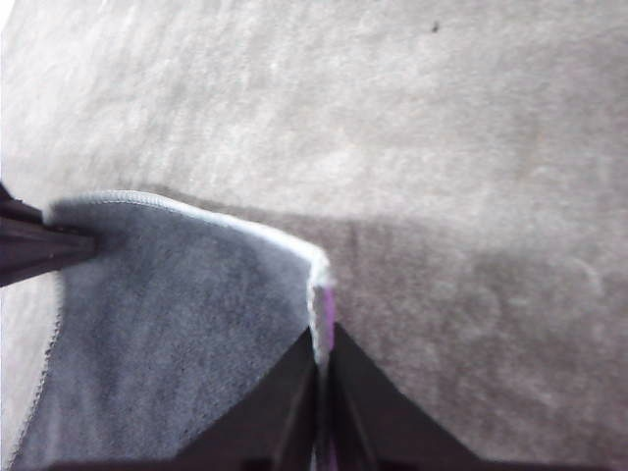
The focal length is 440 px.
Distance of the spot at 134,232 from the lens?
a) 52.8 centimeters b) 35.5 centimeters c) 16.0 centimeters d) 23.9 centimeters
d) 23.9 centimeters
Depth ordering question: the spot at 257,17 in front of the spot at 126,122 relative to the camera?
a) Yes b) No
a) Yes
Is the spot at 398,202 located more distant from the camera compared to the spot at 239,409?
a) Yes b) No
a) Yes
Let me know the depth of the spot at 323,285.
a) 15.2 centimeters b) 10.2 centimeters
a) 15.2 centimeters
